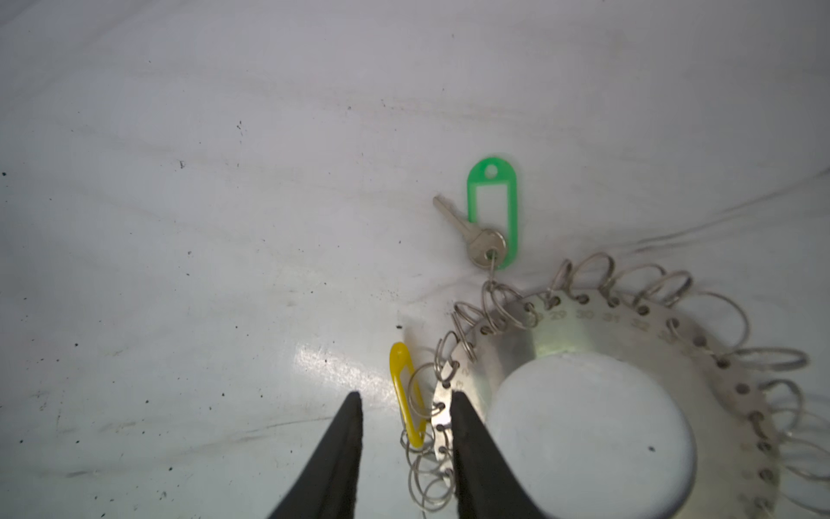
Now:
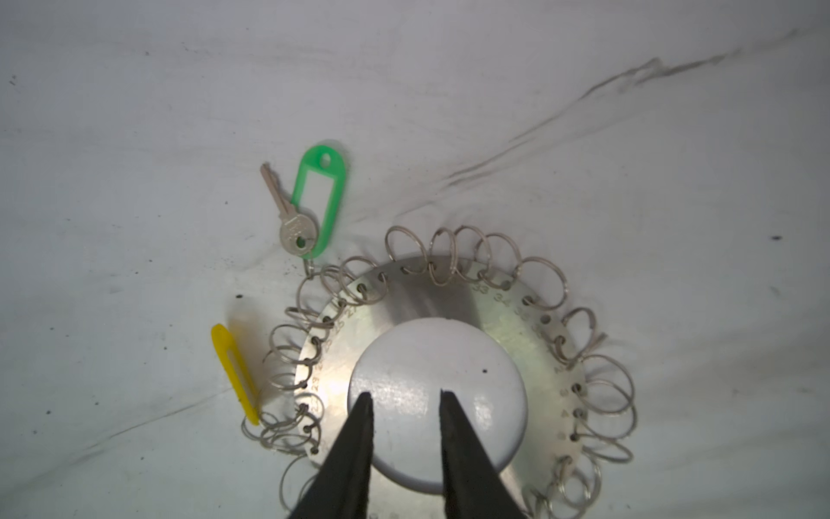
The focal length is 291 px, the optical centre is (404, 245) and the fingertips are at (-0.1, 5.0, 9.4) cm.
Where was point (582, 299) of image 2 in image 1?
[791, 374]
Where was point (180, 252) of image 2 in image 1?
[352, 281]
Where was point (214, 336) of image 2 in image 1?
[391, 356]
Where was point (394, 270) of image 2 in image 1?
[568, 297]
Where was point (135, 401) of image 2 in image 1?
[293, 401]
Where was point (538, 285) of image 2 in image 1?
[736, 346]
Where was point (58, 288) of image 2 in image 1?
[246, 295]
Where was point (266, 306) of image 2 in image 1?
[423, 340]
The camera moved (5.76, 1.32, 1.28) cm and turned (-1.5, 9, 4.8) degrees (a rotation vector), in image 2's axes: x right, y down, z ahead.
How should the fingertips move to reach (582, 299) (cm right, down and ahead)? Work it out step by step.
Match in image 1: (791, 374)
Lens distortion: small
With the camera's turn undone = (791, 374) rotated by (1.5, -9, -4.8) degrees = (690, 319)
Shift in x = 690 - 582 = 108 px
Pixels from centre = 690 - 404 = 286 px
Depth = (focal length * move right - pixels from centre * move ahead) / shift = (291 * 5.76 - 286 * 1.28) / 108 = (1676.16 - 366.08) / 108 = 1310.08 / 108 = 12.1 cm
Right of the camera ≈ 7.5 cm
Down from the camera ≈ 2.1 cm
From the fingertips = (right, down, depth) - fingertips = (7.5, 2.1, 12.1) - (-0.1, 5.0, 9.4) = (7.6, -2.9, 2.7) cm
Would the fingertips close on that exact spot? no
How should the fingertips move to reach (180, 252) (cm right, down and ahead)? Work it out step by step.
Match in image 1: (352, 281)
Lens distortion: small
With the camera's turn undone = (352, 281) rotated by (1.5, -9, -4.8) degrees = (306, 281)
Shift in x = 306 - 180 = 126 px
Pixels from centre = 306 - 404 = -98 px
Depth = (focal length * move right - pixels from centre * move ahead) / shift = (291 * 5.76 - (-98) * 1.28) / 126 = (1676.16 - (-125.44)) / 126 = 1801.6 / 126 = 14.3 cm
Right of the camera = (x - centre x) * depth / focal length = (180 - 404) * 14.3 / 291 = -11.0 cm
Down from the camera = (y - centre y) * depth / focal length = (252 - 245) * 14.3 / 291 = 0.3 cm
From the fingertips = (right, down, depth) - fingertips = (-11.0, 0.3, 14.3) - (-0.1, 5.0, 9.4) = (-10.9, -4.7, 4.9) cm
Would the fingertips close on that exact spot? no
